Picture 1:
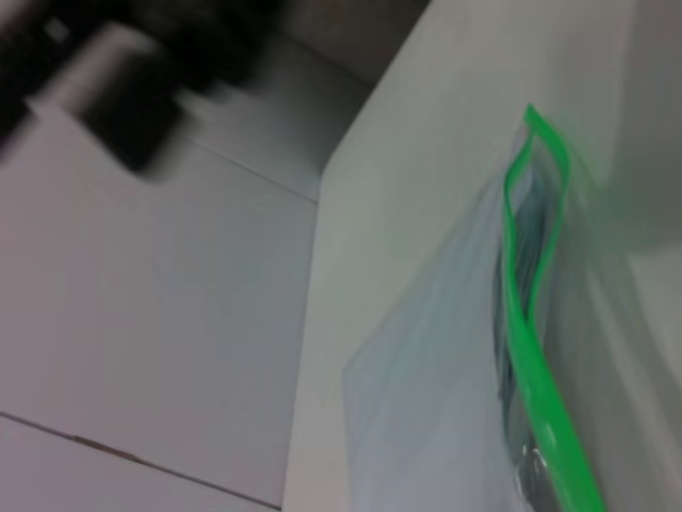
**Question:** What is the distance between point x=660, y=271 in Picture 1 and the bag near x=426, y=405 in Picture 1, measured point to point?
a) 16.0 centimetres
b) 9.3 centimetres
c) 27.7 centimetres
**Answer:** a)

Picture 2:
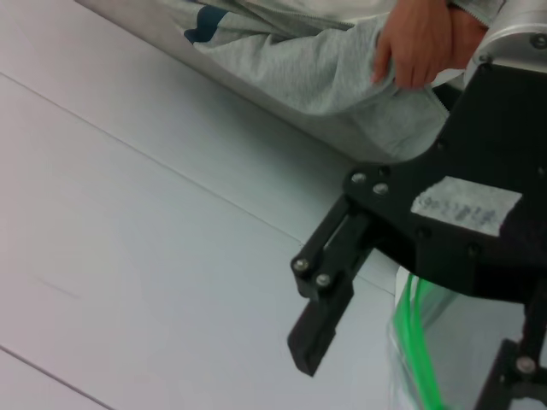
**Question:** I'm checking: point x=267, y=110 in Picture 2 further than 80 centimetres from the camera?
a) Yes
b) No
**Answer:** a)

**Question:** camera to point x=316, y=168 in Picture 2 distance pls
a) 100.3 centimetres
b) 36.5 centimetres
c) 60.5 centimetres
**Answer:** a)

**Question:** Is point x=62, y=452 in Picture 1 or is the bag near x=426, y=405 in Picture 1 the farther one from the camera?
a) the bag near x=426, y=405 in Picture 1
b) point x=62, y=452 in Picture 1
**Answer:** b)

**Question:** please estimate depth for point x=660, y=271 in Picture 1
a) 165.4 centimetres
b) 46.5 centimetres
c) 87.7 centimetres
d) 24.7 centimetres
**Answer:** d)

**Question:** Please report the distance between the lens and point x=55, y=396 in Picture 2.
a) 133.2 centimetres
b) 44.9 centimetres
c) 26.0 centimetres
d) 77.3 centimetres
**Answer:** b)

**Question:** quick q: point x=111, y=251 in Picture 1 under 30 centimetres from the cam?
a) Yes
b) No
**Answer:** b)

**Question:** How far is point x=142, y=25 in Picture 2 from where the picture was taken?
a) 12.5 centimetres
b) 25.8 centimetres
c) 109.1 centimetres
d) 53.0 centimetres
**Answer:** c)

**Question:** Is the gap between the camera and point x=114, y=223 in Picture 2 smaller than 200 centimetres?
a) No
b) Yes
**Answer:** b)

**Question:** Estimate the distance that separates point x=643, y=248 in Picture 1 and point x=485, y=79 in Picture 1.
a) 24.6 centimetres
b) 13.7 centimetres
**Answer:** a)

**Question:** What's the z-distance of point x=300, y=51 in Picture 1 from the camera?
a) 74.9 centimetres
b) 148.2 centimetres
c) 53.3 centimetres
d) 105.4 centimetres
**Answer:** d)

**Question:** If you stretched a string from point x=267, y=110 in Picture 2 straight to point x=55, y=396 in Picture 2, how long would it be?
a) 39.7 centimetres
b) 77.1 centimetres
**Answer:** b)

